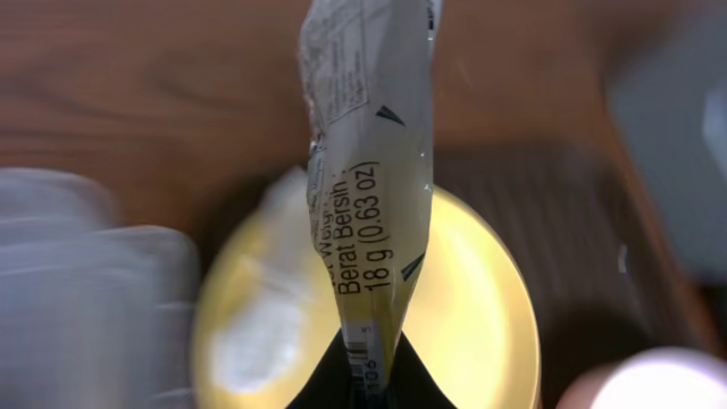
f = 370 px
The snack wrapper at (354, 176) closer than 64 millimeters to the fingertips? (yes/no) yes
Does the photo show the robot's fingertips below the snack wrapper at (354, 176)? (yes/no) yes
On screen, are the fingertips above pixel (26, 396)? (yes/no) yes
